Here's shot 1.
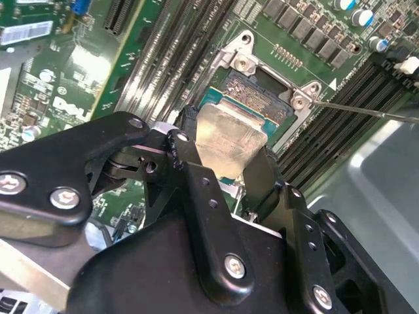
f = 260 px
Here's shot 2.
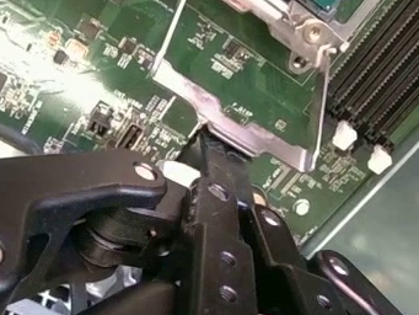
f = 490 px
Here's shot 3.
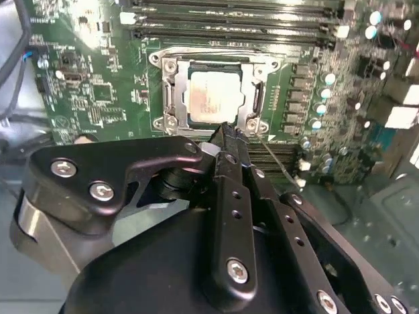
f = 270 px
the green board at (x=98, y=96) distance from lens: 22.1 centimetres.
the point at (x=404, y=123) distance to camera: 20.8 centimetres.
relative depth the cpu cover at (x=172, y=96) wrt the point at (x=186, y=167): 11.0 centimetres.
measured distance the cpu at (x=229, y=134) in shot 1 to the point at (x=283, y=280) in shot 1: 8.6 centimetres.
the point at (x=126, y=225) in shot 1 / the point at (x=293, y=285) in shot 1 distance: 19.0 centimetres.
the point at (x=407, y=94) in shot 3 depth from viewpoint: 19.7 centimetres.
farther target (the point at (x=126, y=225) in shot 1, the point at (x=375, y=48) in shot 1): The point at (x=126, y=225) in shot 1.
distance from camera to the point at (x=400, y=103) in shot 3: 20.2 centimetres.
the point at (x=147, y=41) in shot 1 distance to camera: 15.0 centimetres.
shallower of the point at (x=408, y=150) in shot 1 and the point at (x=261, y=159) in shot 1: The point at (x=261, y=159) in shot 1.
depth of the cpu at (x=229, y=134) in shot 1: 14.5 centimetres.
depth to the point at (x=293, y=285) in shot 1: 7.0 centimetres.
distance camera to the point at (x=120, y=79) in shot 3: 21.4 centimetres.
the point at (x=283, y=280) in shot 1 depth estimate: 7.4 centimetres.
